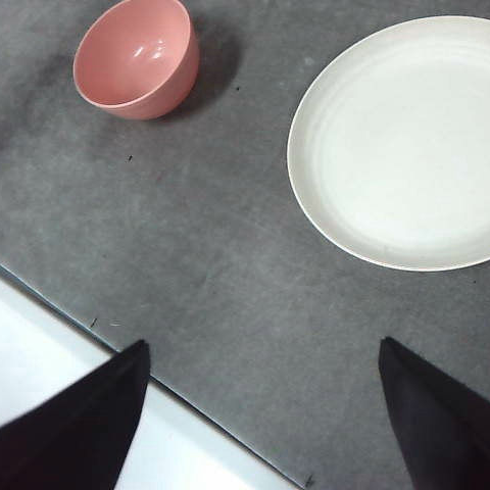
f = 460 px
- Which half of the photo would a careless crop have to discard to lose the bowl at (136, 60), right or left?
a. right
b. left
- b.
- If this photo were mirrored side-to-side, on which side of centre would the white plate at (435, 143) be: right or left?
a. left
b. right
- a.
